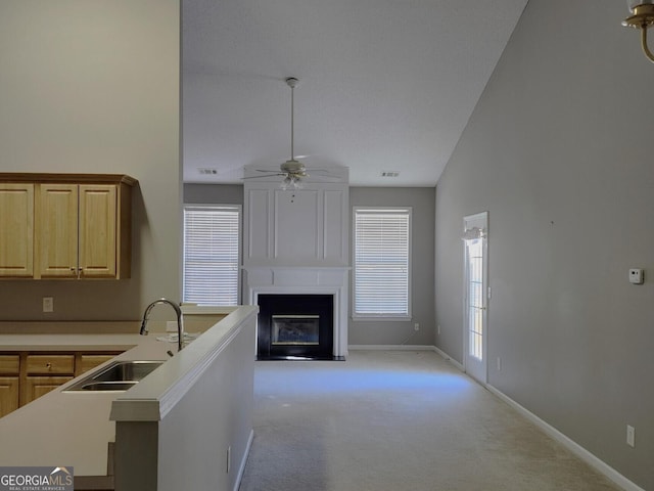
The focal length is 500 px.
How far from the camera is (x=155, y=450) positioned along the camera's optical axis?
1.32 metres

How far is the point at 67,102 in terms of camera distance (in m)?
3.78

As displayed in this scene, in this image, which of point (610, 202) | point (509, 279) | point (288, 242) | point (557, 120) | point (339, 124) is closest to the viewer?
point (610, 202)

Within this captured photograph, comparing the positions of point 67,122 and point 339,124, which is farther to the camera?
point 339,124

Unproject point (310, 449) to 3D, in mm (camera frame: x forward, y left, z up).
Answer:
(3857, 131, -1583)

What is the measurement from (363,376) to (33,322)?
3815 mm

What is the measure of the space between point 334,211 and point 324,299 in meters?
1.38

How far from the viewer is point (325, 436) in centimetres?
416

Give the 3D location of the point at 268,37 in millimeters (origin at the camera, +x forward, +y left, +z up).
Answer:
(4969, 588, 2080)

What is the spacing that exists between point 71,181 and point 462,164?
483 centimetres

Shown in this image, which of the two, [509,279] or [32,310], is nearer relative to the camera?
[32,310]

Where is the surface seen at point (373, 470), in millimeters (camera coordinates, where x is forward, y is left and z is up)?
(3494, -327, -1577)

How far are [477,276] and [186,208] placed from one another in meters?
4.60

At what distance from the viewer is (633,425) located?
3.13 meters

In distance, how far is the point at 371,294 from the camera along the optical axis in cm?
814

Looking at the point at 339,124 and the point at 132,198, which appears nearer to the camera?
the point at 132,198

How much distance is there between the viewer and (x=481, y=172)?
19.6 feet

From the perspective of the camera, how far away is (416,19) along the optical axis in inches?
188

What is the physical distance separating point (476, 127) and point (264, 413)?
4.15 m

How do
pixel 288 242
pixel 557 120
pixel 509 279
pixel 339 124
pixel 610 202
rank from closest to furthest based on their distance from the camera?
pixel 610 202 → pixel 557 120 → pixel 509 279 → pixel 339 124 → pixel 288 242

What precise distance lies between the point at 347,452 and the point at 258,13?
396 centimetres

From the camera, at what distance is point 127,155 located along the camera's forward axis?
3818mm

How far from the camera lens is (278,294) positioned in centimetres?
764
